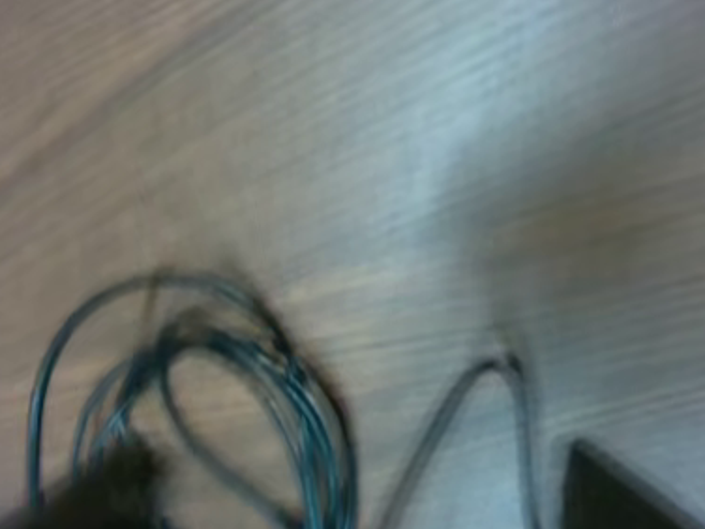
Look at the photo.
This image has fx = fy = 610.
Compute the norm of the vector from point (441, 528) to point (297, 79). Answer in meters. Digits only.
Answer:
0.206
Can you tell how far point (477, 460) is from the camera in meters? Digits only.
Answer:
0.264
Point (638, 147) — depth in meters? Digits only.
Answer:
0.215
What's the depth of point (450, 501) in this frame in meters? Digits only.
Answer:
0.273
